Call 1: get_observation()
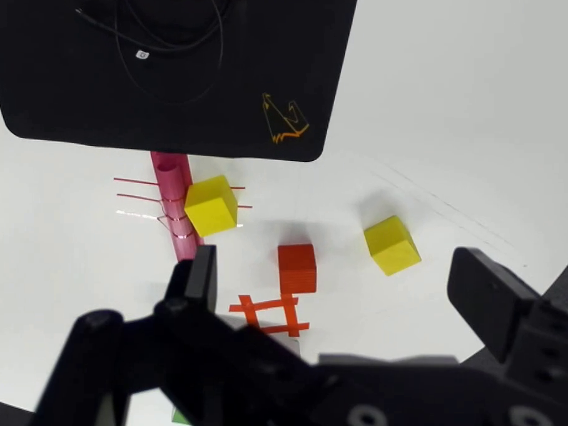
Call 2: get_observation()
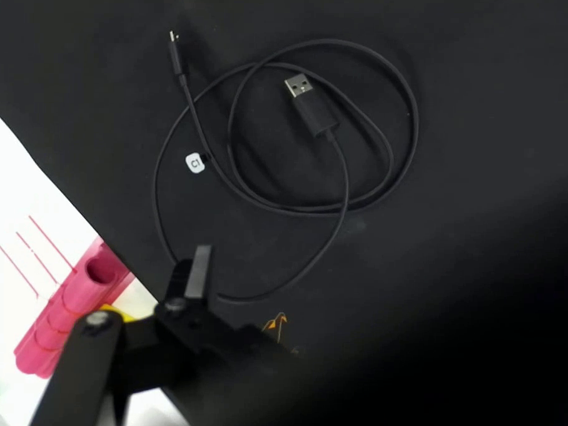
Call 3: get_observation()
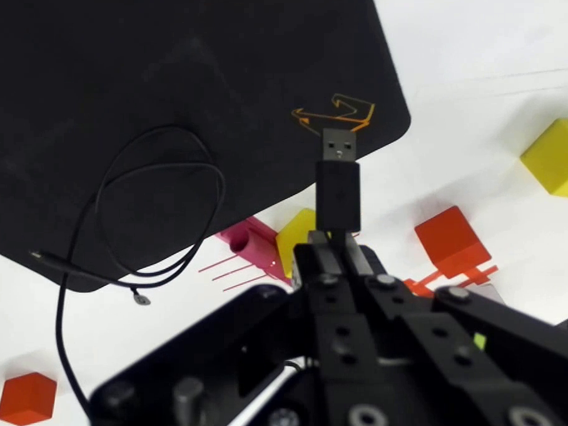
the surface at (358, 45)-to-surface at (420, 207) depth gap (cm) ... 16.5
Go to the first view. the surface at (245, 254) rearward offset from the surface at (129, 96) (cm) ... 16.6
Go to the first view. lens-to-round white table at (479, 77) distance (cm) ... 49.4
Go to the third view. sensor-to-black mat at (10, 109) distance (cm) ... 29.3
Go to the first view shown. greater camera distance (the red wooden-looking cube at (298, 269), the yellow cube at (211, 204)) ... red wooden-looking cube
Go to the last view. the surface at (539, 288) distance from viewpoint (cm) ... 70.5
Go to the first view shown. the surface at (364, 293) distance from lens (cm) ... 70.5
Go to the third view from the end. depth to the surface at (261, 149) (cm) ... 53.2
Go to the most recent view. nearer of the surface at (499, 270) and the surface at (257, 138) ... surface at (257, 138)
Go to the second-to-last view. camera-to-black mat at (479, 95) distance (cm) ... 24.3
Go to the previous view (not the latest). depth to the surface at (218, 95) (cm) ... 27.5
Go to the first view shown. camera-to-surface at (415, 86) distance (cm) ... 49.6
